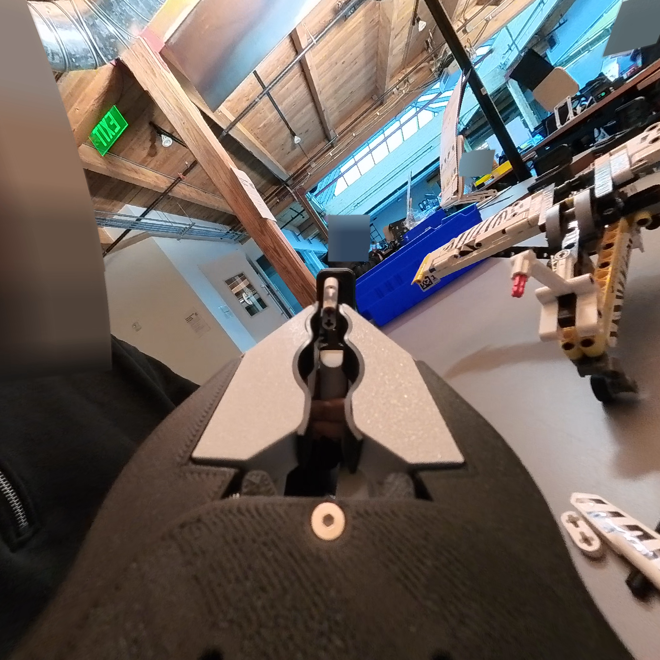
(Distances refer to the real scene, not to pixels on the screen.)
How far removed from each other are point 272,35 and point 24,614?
110.68 inches

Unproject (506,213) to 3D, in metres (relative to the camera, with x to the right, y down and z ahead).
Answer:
(0.157, -0.103, 0.246)

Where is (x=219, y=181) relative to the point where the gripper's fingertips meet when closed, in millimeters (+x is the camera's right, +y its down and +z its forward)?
(-784, -1040, 1810)

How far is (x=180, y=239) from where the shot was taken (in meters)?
4.593

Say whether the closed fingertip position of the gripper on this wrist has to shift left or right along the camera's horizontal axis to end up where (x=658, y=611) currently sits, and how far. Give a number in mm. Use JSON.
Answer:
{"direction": "right", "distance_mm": 99}

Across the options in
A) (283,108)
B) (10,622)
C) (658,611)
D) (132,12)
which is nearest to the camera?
(658,611)

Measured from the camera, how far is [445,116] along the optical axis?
1.290 m

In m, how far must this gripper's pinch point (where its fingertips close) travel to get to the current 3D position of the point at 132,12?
2.443

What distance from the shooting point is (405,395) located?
0.081 metres

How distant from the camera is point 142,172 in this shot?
346.8 centimetres

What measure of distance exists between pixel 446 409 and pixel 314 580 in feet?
0.167

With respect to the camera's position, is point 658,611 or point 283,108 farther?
point 283,108

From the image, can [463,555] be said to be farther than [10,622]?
No

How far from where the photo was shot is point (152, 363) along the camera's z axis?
38.8 cm

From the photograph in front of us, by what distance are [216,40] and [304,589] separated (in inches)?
114.97

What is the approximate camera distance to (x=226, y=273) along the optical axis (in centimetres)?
499.8

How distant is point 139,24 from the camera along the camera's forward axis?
157.2cm

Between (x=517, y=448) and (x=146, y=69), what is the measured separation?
2798 millimetres

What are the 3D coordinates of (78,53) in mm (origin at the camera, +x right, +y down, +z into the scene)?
(-1362, -1500, 1502)

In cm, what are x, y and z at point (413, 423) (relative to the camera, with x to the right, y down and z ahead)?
(2.2, 2.4, 7.2)

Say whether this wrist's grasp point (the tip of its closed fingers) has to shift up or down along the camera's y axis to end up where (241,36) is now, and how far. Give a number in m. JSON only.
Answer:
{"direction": "up", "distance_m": 2.024}

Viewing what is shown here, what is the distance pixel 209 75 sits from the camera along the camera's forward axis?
6.573ft

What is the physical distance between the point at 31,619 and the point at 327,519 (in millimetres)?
251

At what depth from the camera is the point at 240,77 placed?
2.000 m

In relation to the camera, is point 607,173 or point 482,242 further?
point 482,242

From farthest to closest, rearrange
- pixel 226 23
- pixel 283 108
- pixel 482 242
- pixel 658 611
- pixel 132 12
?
pixel 283 108 > pixel 226 23 > pixel 132 12 > pixel 482 242 > pixel 658 611

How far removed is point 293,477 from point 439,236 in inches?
18.81
